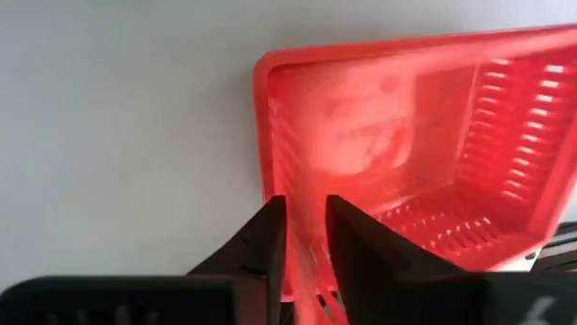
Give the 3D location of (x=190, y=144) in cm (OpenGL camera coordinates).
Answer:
(-5.3, 1.0, -16.6)

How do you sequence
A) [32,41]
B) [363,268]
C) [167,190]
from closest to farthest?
[363,268] → [32,41] → [167,190]

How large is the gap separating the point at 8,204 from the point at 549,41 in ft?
0.869

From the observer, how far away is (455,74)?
16.7 cm

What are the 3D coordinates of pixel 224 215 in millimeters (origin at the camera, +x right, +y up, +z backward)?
(-40, -33, -193)

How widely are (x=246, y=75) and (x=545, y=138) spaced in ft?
0.500

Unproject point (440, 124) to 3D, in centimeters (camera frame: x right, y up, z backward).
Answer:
(8.8, 2.2, -18.0)

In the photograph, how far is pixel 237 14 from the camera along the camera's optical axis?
14.3 cm

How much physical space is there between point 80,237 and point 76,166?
0.152ft

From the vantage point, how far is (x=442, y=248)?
0.544 ft

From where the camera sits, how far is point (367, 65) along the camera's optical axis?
0.153 metres

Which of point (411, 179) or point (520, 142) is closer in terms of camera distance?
point (520, 142)

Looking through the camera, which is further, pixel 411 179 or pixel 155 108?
pixel 411 179

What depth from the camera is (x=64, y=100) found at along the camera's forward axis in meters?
0.141

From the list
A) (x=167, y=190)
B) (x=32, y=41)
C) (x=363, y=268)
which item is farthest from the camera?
(x=167, y=190)

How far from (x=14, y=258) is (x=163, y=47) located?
0.489 ft

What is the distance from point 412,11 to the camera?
161 millimetres

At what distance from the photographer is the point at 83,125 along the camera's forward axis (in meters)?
0.149

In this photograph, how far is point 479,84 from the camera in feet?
0.566

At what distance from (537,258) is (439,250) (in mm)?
198

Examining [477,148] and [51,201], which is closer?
[51,201]

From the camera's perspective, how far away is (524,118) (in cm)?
15.9

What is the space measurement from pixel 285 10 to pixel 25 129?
13.6 centimetres
